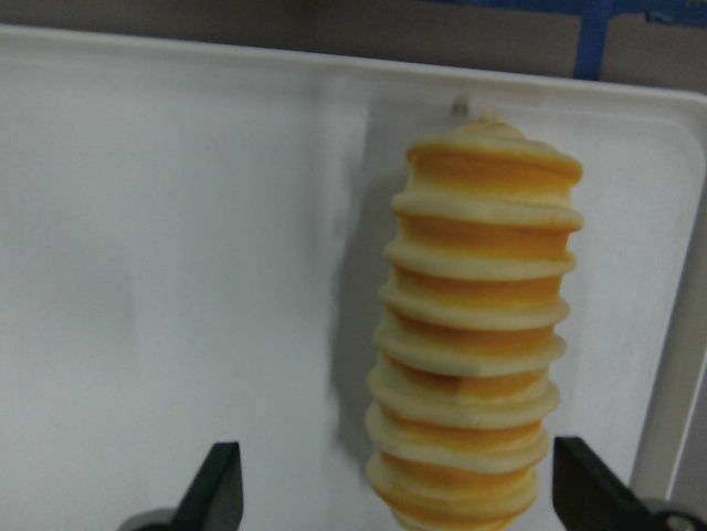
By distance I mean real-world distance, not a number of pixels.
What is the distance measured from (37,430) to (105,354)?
4.4 cm

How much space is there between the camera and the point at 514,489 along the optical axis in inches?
6.87

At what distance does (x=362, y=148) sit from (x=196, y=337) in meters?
0.097

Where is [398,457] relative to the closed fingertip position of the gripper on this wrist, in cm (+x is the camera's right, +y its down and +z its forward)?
(0.3, 0.8, 1.5)

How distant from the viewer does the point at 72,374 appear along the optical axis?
20.1 centimetres

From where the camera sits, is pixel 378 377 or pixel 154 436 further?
pixel 154 436

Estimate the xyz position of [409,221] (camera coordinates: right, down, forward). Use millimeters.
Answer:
(18, -15, 171)

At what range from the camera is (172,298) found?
0.646 feet

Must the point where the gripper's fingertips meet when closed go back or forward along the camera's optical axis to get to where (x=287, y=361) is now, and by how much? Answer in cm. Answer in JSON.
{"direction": "forward", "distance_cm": 4.6}

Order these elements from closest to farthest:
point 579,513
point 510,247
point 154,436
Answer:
point 579,513 → point 510,247 → point 154,436

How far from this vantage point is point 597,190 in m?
0.198

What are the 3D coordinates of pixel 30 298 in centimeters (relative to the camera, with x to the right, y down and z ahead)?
(-12.2, 1.2, 19.2)

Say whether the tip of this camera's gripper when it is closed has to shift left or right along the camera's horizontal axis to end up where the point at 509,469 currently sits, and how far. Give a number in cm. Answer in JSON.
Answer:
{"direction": "right", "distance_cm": 3.9}

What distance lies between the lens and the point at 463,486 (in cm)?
17.1

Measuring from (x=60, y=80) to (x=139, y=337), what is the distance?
0.096 meters

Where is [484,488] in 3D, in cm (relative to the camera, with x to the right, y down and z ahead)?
(4.3, 7.4, 17.2)

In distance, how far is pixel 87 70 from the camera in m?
0.174

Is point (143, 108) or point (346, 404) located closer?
point (143, 108)

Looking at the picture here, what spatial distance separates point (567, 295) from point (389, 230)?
3.07 inches

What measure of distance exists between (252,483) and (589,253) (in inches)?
6.64

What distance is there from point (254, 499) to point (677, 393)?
0.186m

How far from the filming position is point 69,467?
210mm

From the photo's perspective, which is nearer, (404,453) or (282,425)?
(404,453)

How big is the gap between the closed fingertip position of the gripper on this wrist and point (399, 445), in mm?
13

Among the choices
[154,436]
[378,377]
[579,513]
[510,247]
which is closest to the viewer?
[579,513]

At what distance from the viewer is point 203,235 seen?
0.192 meters

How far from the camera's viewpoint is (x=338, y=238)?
0.196m
